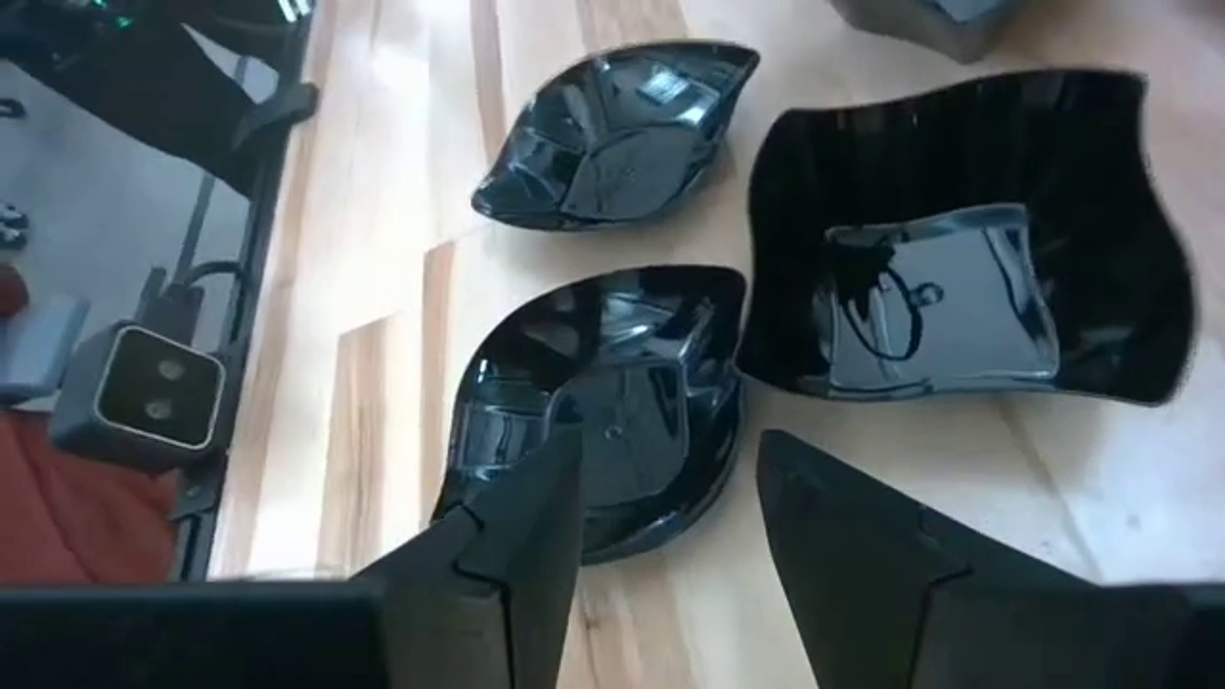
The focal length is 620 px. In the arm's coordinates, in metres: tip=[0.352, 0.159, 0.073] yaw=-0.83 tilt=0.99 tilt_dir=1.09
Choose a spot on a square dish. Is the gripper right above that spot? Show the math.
Square dish: at (957, 242)
Going straight down, the gripper lands at: (771, 542)
Gap right in the picture ≈ 0.063 m
Gap up in the picture ≈ 0.072 m
Picture right, in the arm's axes = (cos(yaw), sin(yaw)) = (cos(-0.83), sin(-0.83)) = (0.675, -0.738)
Picture up, in the arm's axes = (-sin(yaw), cos(yaw)) = (0.738, 0.675)
Move = gap right * picture right + gap up * picture up = 0.063 * (0.675, -0.738) + 0.072 * (0.738, 0.675) = (0.096, 0.002) m
Target = tip + move = (0.352, 0.159) + (0.096, 0.002) = (0.448, 0.161) m
Distance to move = sqrt(0.096^2 + 0.002^2) = 0.096 m
Lined up (within 0.02 m)? 0.096 >= 0.02, so no
